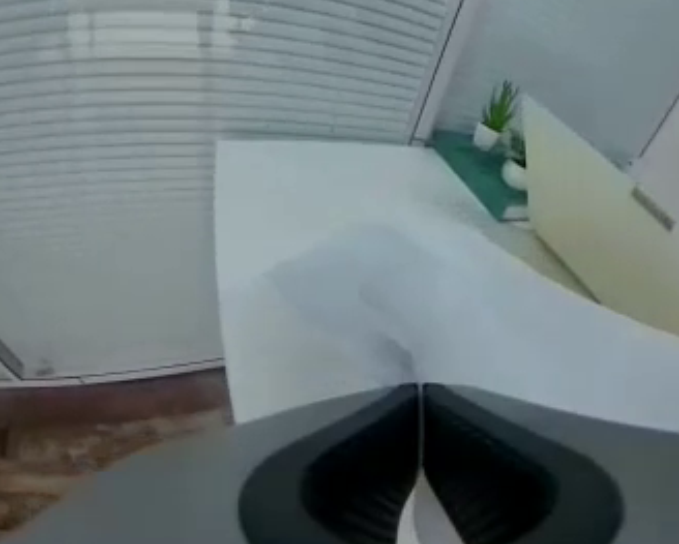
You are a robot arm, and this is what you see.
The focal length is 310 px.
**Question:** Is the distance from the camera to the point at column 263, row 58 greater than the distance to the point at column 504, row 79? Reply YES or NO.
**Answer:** NO

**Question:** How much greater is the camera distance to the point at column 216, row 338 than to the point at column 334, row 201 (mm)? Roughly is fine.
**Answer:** 404

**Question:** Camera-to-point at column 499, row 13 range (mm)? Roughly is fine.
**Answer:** 397

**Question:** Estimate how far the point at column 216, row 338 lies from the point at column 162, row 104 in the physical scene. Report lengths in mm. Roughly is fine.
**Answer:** 572

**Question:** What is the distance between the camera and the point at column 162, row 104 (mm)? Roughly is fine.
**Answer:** 413

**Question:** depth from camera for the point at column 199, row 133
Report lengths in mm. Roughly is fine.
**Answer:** 461

